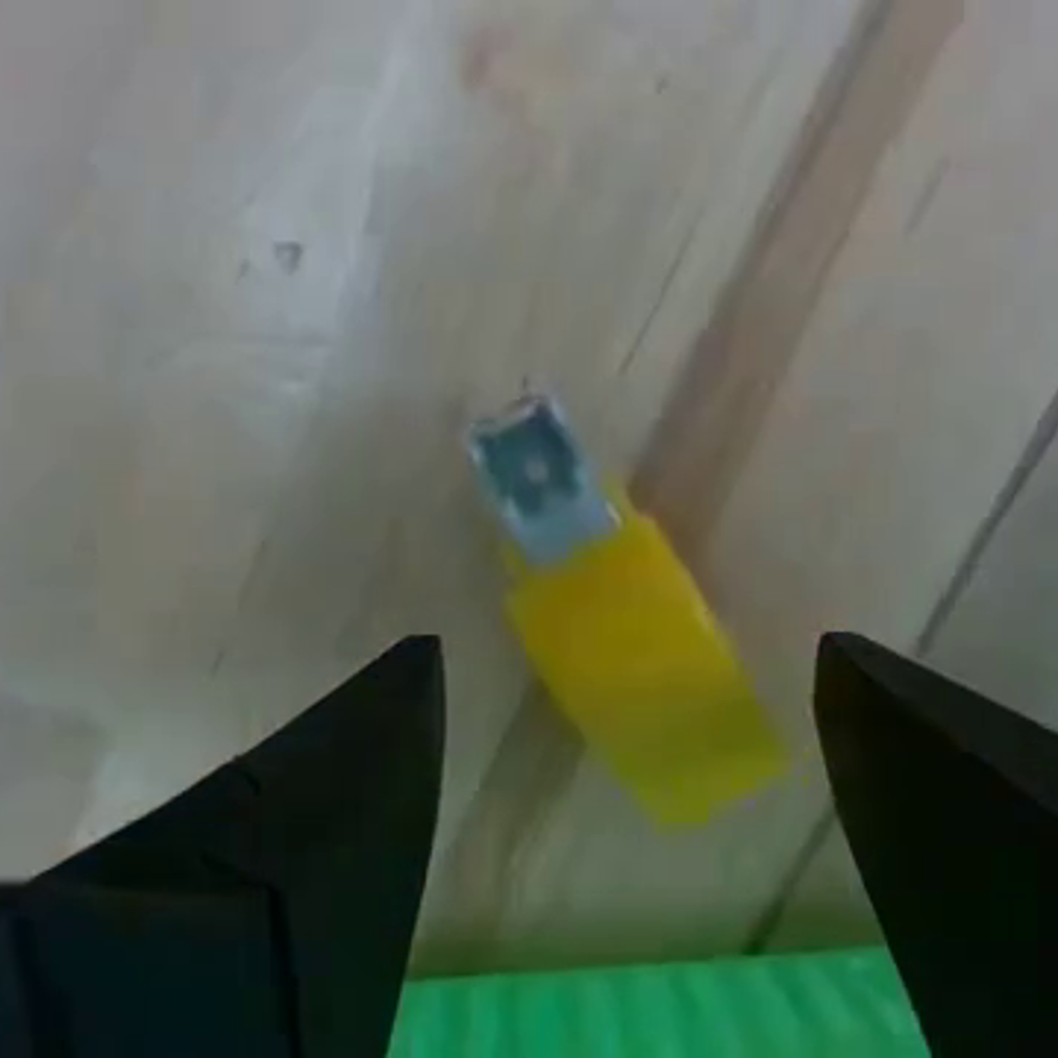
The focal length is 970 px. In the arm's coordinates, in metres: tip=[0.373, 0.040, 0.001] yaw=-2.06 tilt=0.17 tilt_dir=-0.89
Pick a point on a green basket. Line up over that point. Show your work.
Green basket: at (780, 1003)
Spot straight below the gripper: (646, 665)
Offset right in the picture ~ 0.016 m
Offset up in the picture ~ -0.041 m
Picture right, in the arm's axes = (cos(yaw), sin(yaw)) = (cos(-2.06), sin(-2.06)) = (-0.470, -0.883)
Picture up, in the arm's axes = (-sin(yaw), cos(yaw)) = (0.883, -0.470)
Move = offset right * picture right + offset up * picture up = 0.016 * (-0.470, -0.883) + (-0.041) * (0.883, -0.470) = (-0.044, 0.005) m
Goal = tip + move = (0.373, 0.040) + (-0.044, 0.005) = (0.329, 0.045) m
Length of the move = sqrt((-0.044)**2 + 0.005**2) = 0.044 m
Already lined up (within 0.02 m)? 0.044 >= 0.02, so no
